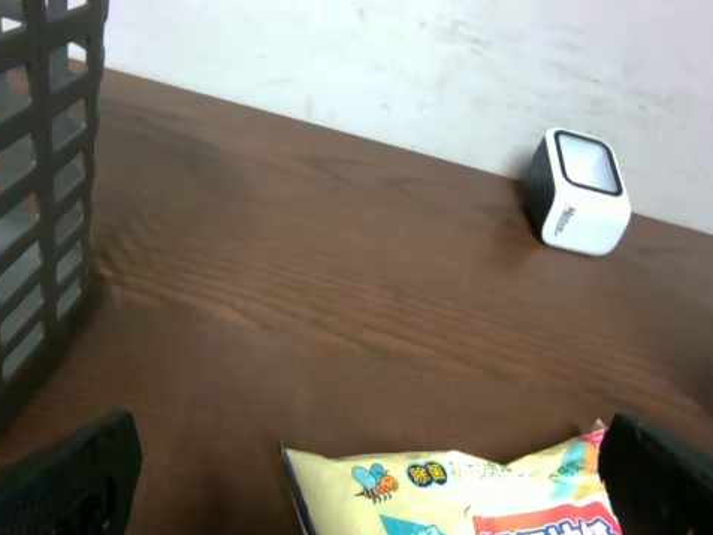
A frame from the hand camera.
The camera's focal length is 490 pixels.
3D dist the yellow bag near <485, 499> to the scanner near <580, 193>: 34.7 cm
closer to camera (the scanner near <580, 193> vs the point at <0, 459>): the point at <0, 459>
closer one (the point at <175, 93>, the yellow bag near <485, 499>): the yellow bag near <485, 499>
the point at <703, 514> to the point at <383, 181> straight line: 45.9 cm
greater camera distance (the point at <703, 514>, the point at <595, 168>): the point at <595, 168>
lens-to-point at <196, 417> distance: 25.1 cm
